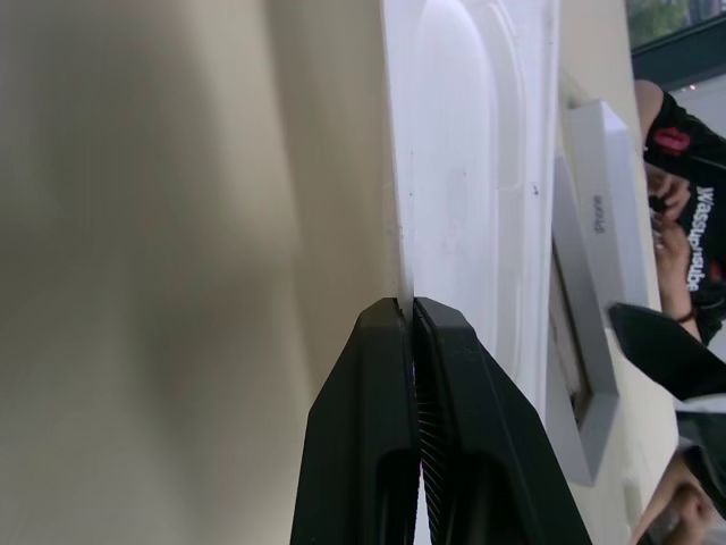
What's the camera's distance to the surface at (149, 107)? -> 99 mm.
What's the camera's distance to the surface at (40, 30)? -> 85 mm.
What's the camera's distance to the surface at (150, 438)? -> 93 mm.
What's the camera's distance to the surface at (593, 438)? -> 295 mm.
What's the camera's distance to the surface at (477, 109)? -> 152 mm.
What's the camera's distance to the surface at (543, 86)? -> 168 mm.
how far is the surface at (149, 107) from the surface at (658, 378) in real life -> 233 mm.
